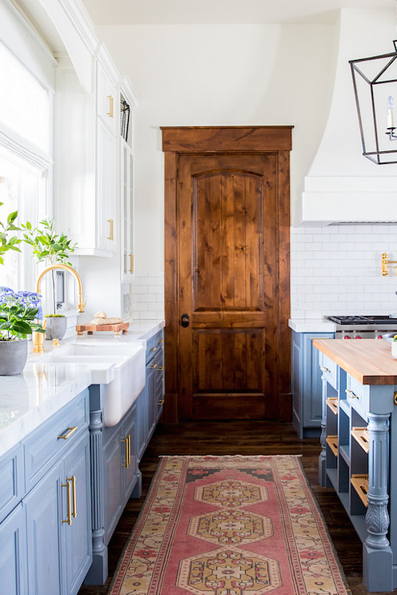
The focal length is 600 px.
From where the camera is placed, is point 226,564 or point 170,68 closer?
point 226,564

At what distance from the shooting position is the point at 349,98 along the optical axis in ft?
16.0

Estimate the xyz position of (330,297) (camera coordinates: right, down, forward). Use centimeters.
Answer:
(121, 0, 542)

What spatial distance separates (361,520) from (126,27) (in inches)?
181

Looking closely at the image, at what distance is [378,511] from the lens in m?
2.37

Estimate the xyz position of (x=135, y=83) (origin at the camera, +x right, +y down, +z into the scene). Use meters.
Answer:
(-0.56, -1.90, 5.50)

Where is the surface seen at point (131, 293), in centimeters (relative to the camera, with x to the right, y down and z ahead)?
(-60, -4, 545)

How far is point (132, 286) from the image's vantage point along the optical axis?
5478mm

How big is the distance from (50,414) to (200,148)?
405 cm

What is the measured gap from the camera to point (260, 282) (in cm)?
547

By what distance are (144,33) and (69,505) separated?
4.59 meters

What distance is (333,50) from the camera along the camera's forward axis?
523 centimetres

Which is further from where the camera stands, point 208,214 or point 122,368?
point 208,214

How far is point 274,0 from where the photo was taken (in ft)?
16.2

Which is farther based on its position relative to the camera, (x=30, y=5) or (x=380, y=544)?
(x=30, y=5)

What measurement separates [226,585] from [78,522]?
2.36 ft

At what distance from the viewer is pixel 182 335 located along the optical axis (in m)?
5.49

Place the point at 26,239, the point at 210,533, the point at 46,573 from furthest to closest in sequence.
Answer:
1. the point at 26,239
2. the point at 210,533
3. the point at 46,573

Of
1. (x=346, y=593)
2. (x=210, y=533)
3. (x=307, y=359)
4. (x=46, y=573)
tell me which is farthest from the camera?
(x=307, y=359)

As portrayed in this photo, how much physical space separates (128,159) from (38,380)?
331cm

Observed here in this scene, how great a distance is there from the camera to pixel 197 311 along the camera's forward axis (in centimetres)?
550

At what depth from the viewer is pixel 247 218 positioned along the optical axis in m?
5.47

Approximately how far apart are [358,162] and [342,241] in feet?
2.53
